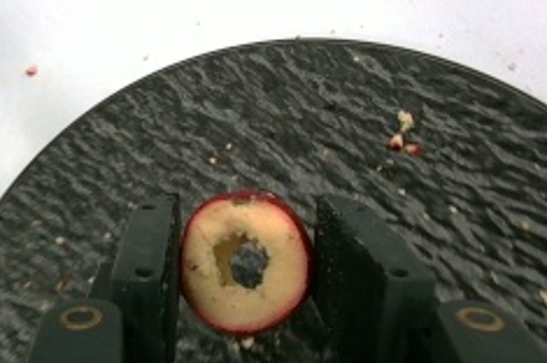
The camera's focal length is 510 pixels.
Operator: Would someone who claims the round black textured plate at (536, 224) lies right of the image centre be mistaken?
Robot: No.
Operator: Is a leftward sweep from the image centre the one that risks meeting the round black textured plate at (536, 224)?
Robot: No.
